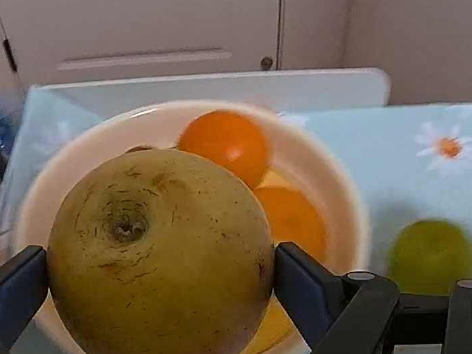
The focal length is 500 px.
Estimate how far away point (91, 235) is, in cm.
12.5
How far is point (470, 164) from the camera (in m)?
0.328
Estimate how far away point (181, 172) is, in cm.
13.2
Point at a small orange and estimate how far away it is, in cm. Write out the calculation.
Location: (229, 139)
Endpoints: (191, 121), (269, 163)
Apparent size = sqrt((269 - 191)^2 + (163 - 121)^2) = 89 px
Real size: about 5.4 cm
Depth = focal length * real size / apparent size = 500 * 5.4 / 89 = 30.3 cm
